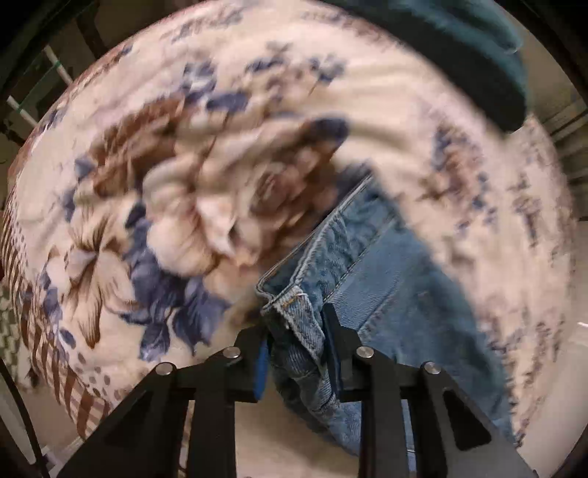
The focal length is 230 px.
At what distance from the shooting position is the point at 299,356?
0.101 m

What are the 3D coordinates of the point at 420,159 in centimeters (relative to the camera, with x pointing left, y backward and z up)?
(-16.2, -24.1, 11.5)

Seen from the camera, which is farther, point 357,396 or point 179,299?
point 179,299

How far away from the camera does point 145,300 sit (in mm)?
171

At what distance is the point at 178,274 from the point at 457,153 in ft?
1.366

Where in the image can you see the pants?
(371, 257)

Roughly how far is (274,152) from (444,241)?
22.0cm

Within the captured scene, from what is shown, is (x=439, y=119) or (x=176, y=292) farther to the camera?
(x=439, y=119)

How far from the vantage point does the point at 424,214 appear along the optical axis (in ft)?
0.742

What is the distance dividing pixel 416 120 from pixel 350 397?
347 mm

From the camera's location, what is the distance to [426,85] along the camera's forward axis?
0.956ft

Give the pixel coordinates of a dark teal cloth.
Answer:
(470, 59)

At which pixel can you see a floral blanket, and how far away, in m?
(154, 191), 0.185 m

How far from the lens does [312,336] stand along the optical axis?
0.102m

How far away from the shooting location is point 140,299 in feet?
0.557

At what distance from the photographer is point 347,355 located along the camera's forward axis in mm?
80

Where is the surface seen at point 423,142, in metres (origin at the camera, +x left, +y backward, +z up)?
(-0.179, -0.250, 0.146)

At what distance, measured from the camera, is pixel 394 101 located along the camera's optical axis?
25.4cm

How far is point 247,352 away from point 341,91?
0.299 m

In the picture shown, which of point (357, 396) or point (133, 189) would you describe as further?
point (133, 189)
